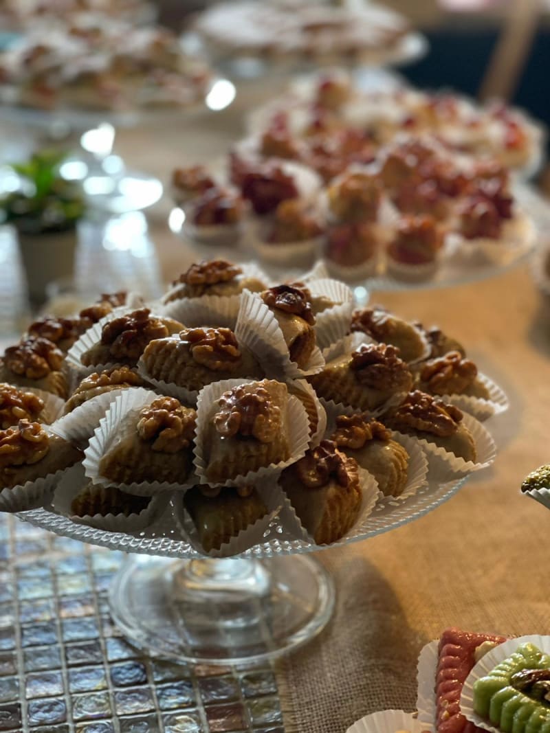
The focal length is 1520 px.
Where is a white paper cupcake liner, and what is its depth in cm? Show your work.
Pixel: (271, 470)
Endpoints: (197, 426), (309, 440)
Apparent size = √((309 − 197)² + (440 − 426)²) = 113 px
Physical size ≈ 4.9 cm
Depth = focal length × physical size ÷ apparent size = 1520 × 4.9 ÷ 113 = 65.9 cm
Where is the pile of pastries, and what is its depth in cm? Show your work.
Pixel: (357, 205)
Endpoints: (172, 187), (530, 220)
Apparent size = √((530 − 172)² + (220 − 187)²) = 360 px
Physical size ≈ 24.2 cm
Depth = focal length × physical size ÷ apparent size = 1520 × 24.2 ÷ 360 = 102.2 cm
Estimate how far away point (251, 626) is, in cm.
75.5
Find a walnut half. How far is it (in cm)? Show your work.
Pixel: (167, 425)
Endpoints: (139, 416), (194, 433)
Apparent size = √((194 − 139)² + (433 − 416)²) = 58 px
Physical size ≈ 2.4 cm
Depth = focal length × physical size ÷ apparent size = 1520 × 2.4 ÷ 58 = 62.9 cm
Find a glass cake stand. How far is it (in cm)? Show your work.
Pixel: (231, 587)
Endpoints: (110, 601), (465, 480)
Apparent size = √((465 − 110)² + (601 − 480)²) = 375 px
Physical size ≈ 18.8 cm
Depth = focal length × physical size ÷ apparent size = 1520 × 18.8 ÷ 375 = 76.2 cm
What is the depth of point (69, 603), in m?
0.768
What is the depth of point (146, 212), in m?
1.314
